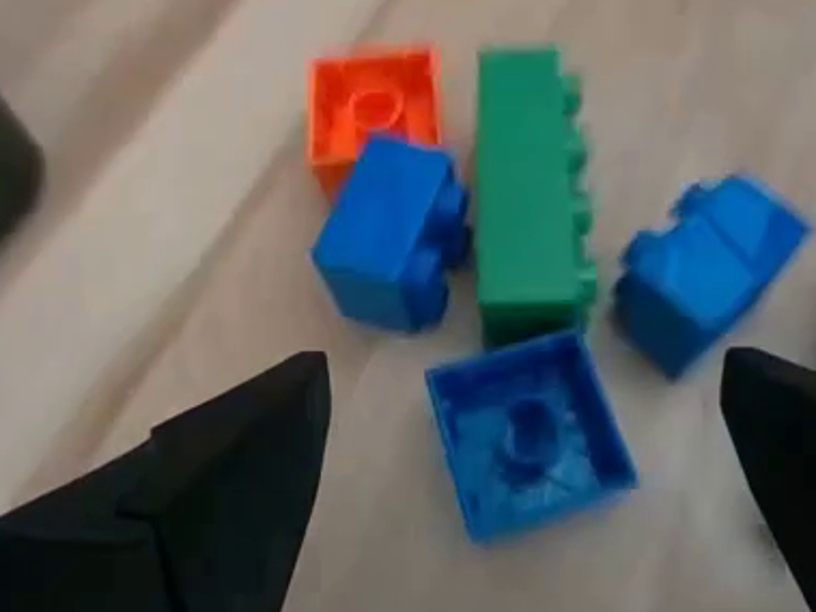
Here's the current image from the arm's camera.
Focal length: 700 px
Query: How wide must the gripper open to fit around the small blue block @ x=705, y=266 (cm)? Roughly is fine. Say it as you would aloud.
Result: Two centimetres
Query: Sanity check: how long is the small blue block @ x=705, y=266 really (cm)? Roughly is fine. Say it as you would aloud.
Result: Four centimetres
Query: closer one? the orange block @ x=375, y=91 / the small blue block @ x=705, y=266
Result: The small blue block
Query: The small blue block @ x=705, y=266 from the orange block @ x=375, y=91, distance (cm)? Roughly is fine. Say it as you would aloud.
Result: Nine centimetres
